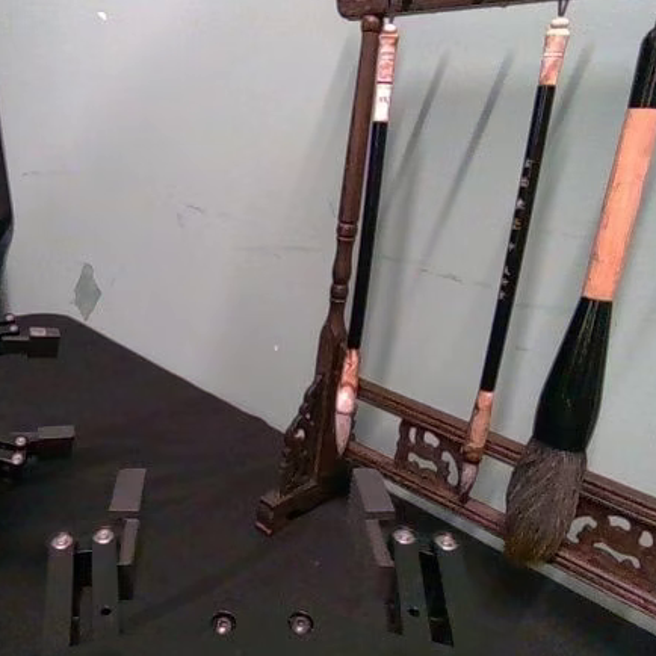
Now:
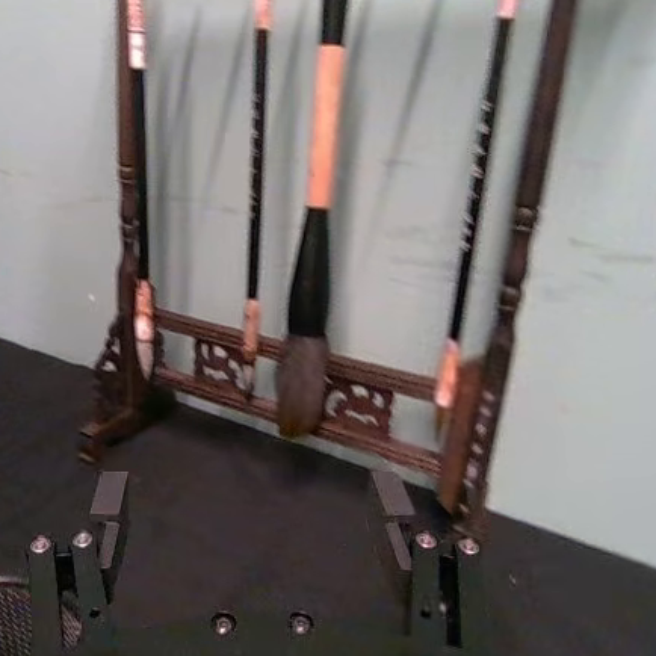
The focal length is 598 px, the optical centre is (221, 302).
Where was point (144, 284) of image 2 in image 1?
[353, 353]
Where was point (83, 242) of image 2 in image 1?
[275, 290]
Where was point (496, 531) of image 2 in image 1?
out of view
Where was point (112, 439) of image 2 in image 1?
[293, 511]
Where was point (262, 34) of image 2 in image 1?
[550, 90]
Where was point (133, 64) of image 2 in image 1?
[377, 116]
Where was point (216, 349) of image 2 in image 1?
[428, 436]
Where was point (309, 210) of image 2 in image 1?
[582, 299]
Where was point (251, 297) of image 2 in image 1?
[485, 387]
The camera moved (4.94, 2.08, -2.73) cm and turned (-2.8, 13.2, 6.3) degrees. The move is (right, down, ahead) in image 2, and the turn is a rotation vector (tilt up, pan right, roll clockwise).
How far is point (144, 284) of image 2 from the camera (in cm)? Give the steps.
Match in image 1: (353, 353)
Lens distortion: small
With the camera's turn undone = (353, 353) rotated by (2.8, -13.2, -6.3) degrees = (216, 316)
Shift in x = 216 − 144 = 72 px
Pixels from centre = 216 − 221 = -5 px
Depth = (focal length × move right − pixels from centre × move ahead) ÷ shift = (598 × 4.94 − (-5) × (-2.73)) ÷ 72 = (2954.12 − 13.65) ÷ 72 = 2940.47 ÷ 72 = 40.8 cm
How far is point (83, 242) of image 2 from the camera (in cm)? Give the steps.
Match in image 1: (275, 290)
Lens distortion: small
With the camera's turn undone = (275, 290) rotated by (2.8, -13.2, -6.3) degrees = (133, 262)
Shift in x = 133 − 83 = 50 px
Pixels from centre = 133 − 221 = -88 px
Depth = (focal length × move right − pixels from centre × move ahead) ÷ shift = (598 × 4.94 − (-88) × (-2.73)) ÷ 50 = (2954.12 − 240.24) ÷ 50 = 2713.88 ÷ 50 = 54.3 cm
